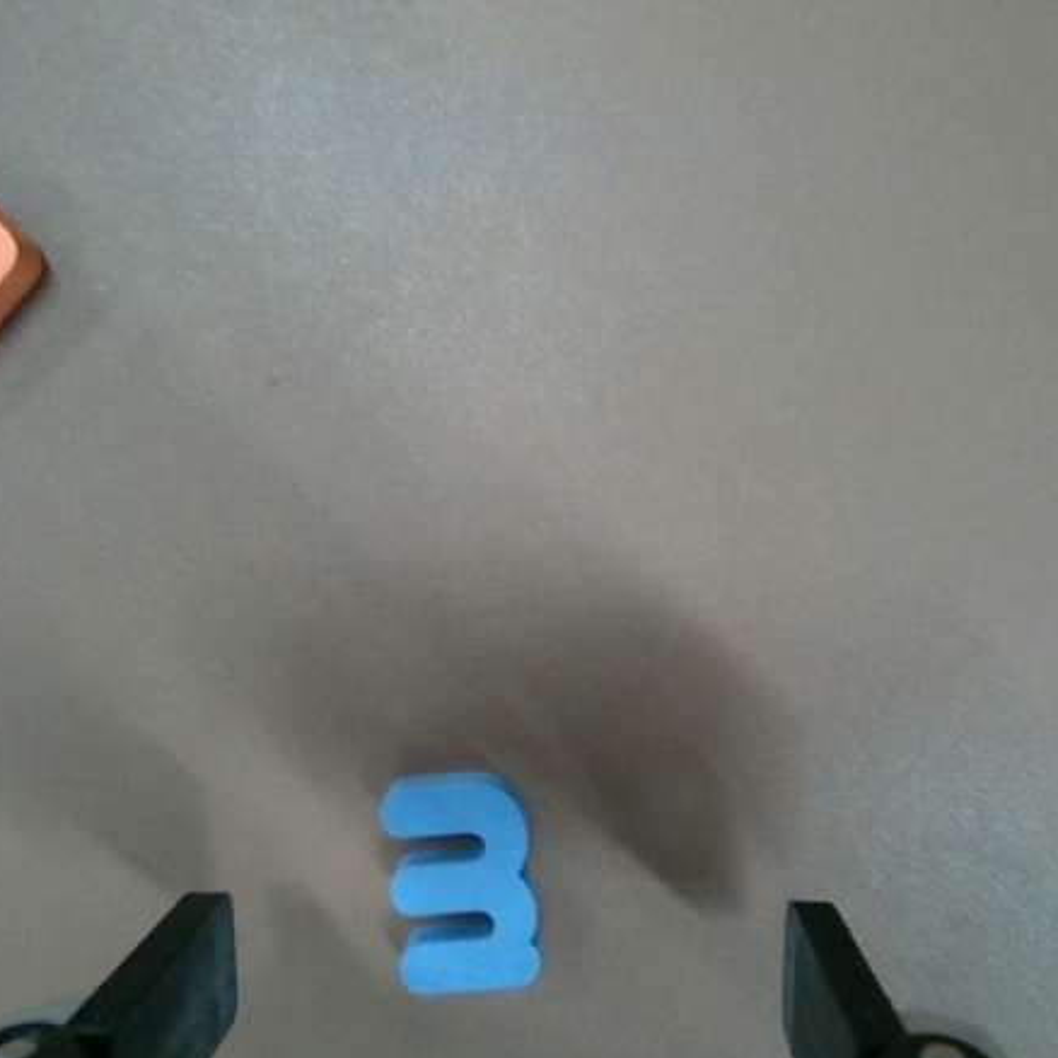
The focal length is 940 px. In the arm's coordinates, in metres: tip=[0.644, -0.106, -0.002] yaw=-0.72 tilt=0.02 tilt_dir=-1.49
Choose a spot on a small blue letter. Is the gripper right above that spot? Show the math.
Small blue letter: pixel (479, 952)
Going straight down, the gripper lands at: (511, 944)
Offset right in the image ~ -0.006 m
Offset up in the image ~ 0.001 m
Image right, in the arm's axes = (cos(yaw), sin(yaw)) = (cos(-0.72), sin(-0.72)) = (0.752, -0.659)
Image up, in the arm's axes = (-sin(yaw), cos(yaw)) = (0.659, 0.752)
Move = offset right * image right + offset up * image up = -0.006 * (0.752, -0.659) + 0.001 * (0.659, 0.752) = (-0.004, 0.005) m
Target = tip + move = (0.644, -0.106) + (-0.004, 0.005) = (0.640, -0.101) m
Length of the move = sqrt((-0.004)**2 + 0.005**2) = 0.006 m
Lined up (within 0.02 m)? 0.006 < 0.02, so yes
